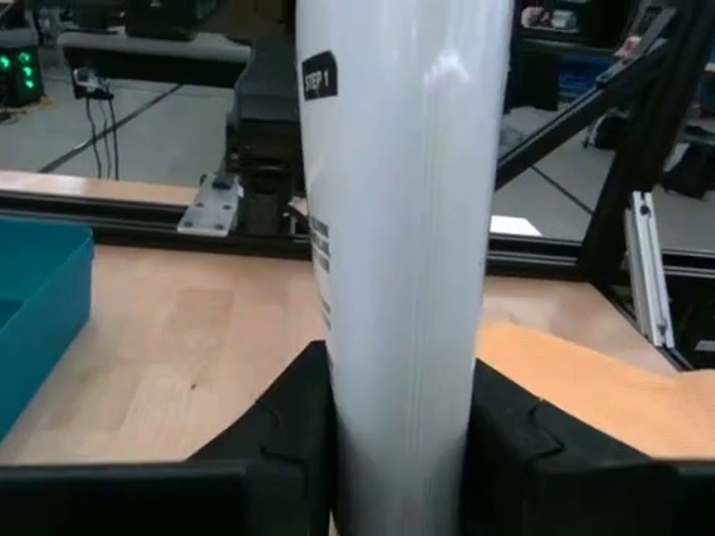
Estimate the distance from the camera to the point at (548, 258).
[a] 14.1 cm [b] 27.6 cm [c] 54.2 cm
c
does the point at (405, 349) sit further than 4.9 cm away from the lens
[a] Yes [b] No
a
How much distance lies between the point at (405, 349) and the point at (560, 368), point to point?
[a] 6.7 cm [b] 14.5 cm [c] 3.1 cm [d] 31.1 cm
d
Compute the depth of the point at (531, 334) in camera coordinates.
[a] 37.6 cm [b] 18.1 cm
a
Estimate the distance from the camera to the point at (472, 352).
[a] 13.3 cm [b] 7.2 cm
b
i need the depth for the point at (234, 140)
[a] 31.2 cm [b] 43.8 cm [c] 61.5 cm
b
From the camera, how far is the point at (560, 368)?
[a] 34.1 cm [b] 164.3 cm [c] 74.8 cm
a
